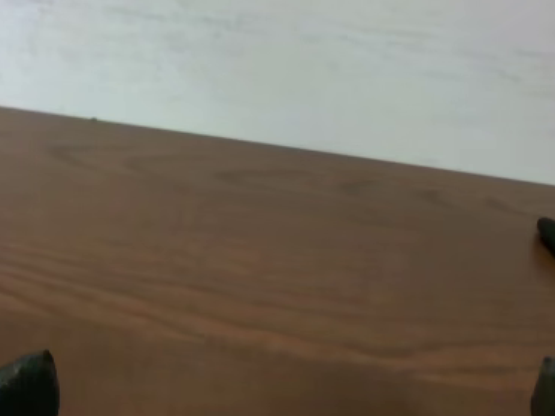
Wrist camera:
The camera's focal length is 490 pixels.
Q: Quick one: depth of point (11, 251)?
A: Roughly 39.5 cm from the viewpoint.
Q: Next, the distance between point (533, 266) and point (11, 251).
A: I get 45.2 cm.
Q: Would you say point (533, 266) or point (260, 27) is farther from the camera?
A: The farther one is point (260, 27).
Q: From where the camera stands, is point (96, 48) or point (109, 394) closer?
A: Closer: point (109, 394)
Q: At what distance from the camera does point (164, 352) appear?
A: Estimated at 31.6 cm.
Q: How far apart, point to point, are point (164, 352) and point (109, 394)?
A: That's roughly 4.3 cm.
